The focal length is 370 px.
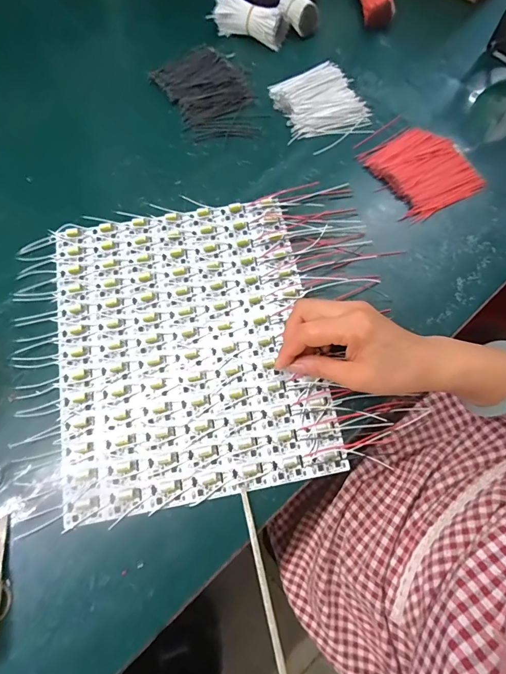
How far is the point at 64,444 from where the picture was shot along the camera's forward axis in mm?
324

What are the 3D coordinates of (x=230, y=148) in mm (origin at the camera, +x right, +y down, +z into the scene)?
(-27, -221, 439)

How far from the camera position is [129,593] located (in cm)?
29.1

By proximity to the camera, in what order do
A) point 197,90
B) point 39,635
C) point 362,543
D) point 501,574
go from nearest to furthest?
1. point 501,574
2. point 39,635
3. point 362,543
4. point 197,90

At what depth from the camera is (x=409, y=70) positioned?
0.47 meters

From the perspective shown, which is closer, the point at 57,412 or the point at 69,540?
the point at 69,540

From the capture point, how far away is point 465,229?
1.310ft

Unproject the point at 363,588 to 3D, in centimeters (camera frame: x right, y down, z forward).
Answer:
(10.3, 23.4, 34.5)

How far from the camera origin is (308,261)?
0.39 metres

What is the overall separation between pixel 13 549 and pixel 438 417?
41.4 centimetres

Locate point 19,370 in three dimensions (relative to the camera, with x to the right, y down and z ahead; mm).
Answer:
(-219, 31, 346)

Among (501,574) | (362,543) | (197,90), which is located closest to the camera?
(501,574)

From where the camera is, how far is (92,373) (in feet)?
1.14

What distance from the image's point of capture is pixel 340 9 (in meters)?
0.50

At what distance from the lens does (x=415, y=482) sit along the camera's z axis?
0.37 meters

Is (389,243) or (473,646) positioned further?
(389,243)

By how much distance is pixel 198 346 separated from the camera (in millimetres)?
356

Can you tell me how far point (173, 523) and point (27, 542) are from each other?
0.391 feet

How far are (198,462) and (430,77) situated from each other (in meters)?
0.54

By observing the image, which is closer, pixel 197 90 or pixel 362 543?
pixel 362 543

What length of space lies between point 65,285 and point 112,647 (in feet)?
1.04

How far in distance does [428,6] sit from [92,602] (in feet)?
2.59

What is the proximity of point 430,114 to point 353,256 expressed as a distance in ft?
0.82
